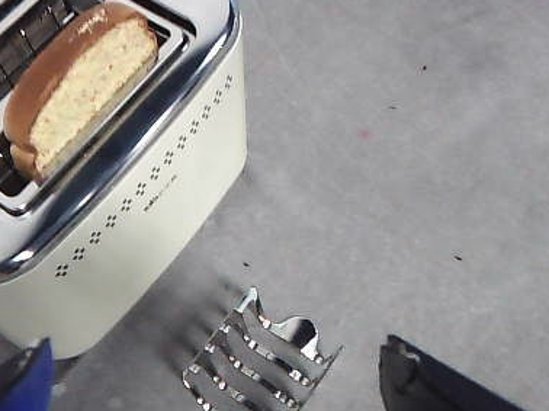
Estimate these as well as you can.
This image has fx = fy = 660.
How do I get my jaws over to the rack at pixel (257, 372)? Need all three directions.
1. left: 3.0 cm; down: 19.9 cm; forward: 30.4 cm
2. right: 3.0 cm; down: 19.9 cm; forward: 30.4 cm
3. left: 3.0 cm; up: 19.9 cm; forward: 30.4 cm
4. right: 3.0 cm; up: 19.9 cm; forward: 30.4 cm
2. right: 3.0 cm; down: 19.9 cm; forward: 30.4 cm
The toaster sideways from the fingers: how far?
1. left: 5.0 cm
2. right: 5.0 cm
1. left: 5.0 cm
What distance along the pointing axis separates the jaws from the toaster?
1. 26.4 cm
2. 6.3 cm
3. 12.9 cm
1. 26.4 cm
